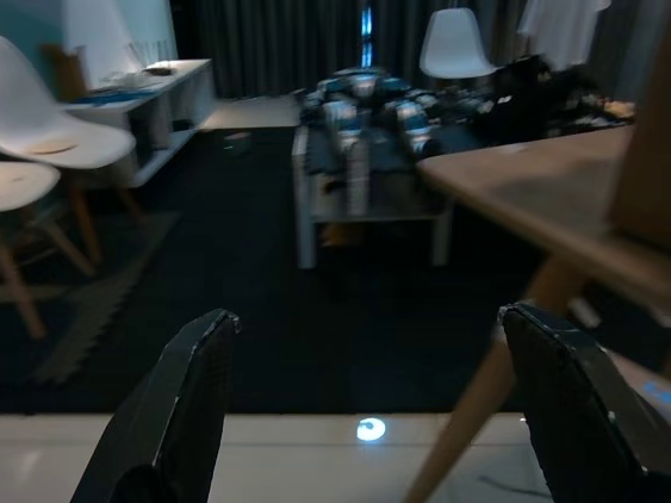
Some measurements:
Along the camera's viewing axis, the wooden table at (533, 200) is 46.6 centimeters out.
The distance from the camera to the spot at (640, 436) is 6.9 centimeters.
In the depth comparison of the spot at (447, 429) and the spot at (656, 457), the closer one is the spot at (656, 457).
